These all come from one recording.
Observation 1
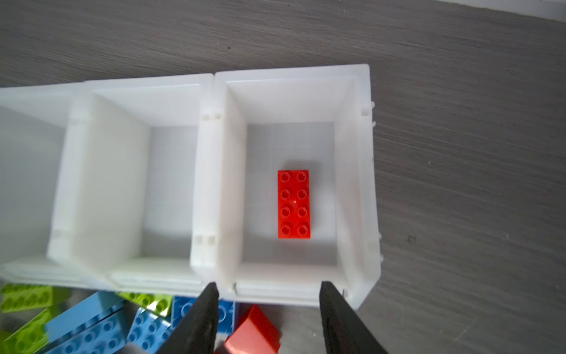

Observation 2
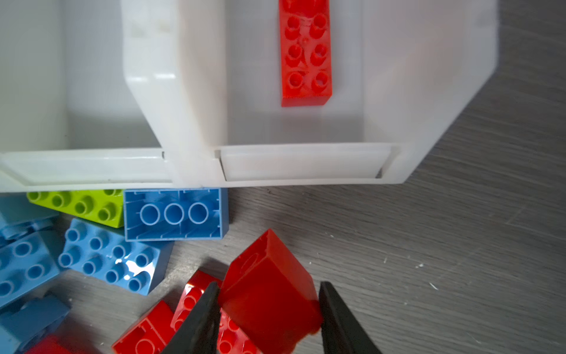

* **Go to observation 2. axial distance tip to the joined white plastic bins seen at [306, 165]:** 40 millimetres
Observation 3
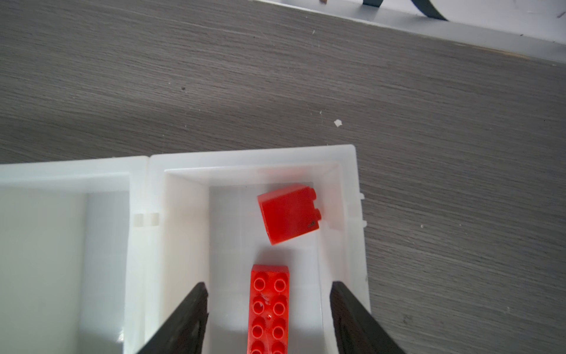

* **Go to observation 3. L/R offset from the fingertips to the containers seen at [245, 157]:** Left 14 millimetres
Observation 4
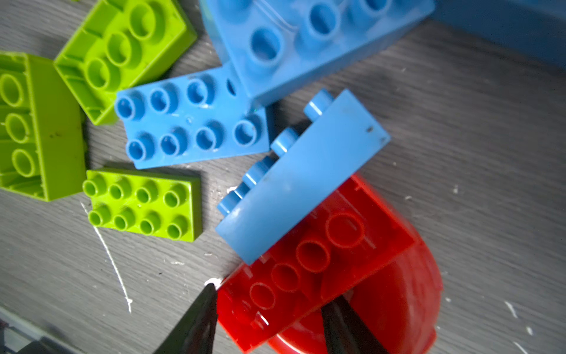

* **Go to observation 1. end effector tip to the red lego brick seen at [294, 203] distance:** 105 millimetres
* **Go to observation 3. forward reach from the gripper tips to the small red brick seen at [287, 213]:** 64 millimetres
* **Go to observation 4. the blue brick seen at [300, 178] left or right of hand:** Right
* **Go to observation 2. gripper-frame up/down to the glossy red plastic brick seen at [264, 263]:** Up 20 millimetres
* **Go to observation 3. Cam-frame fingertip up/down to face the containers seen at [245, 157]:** Up
